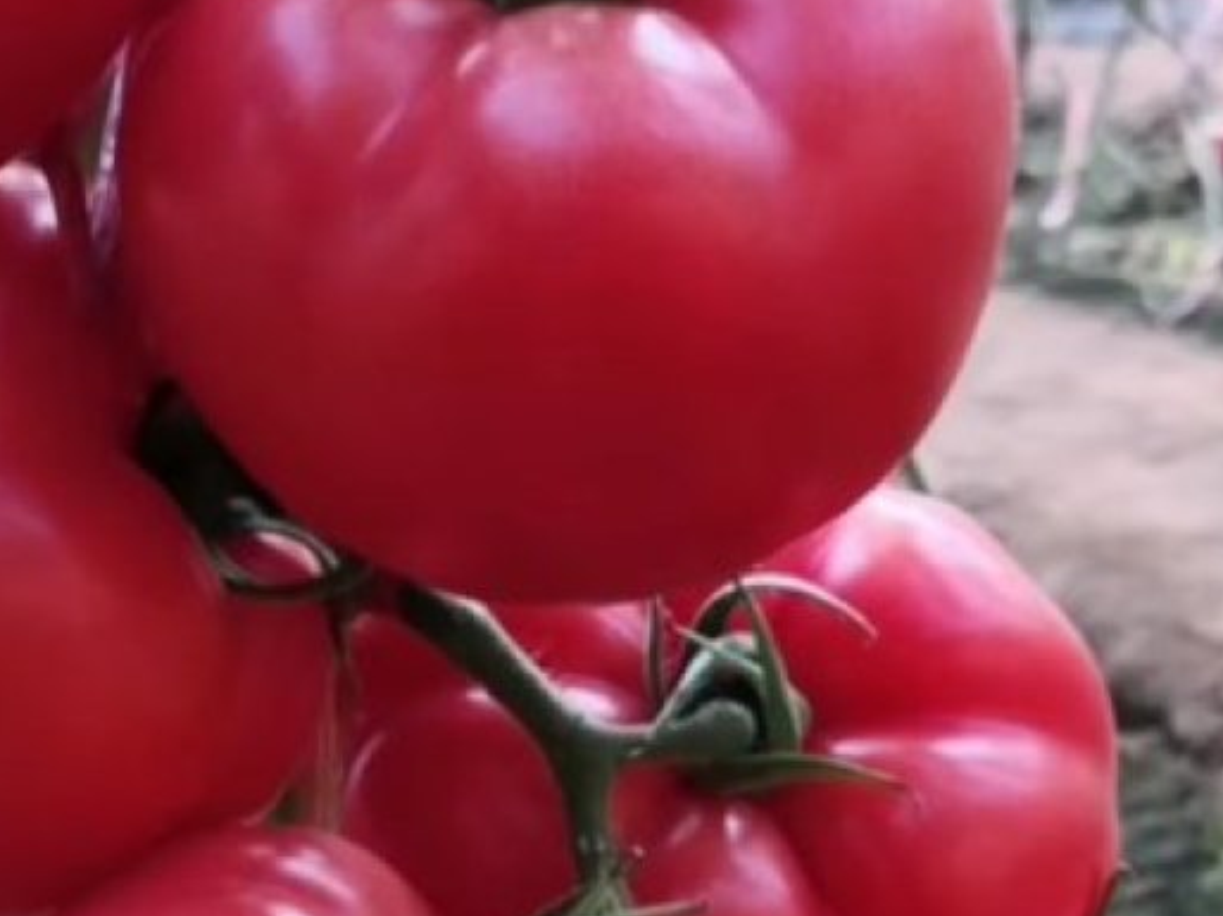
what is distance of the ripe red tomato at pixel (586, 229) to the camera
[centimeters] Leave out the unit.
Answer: 34.6
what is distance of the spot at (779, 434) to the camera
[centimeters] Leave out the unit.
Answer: 35.9
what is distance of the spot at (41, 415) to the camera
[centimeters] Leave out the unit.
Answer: 38.4
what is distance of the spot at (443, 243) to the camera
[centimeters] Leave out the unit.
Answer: 34.9
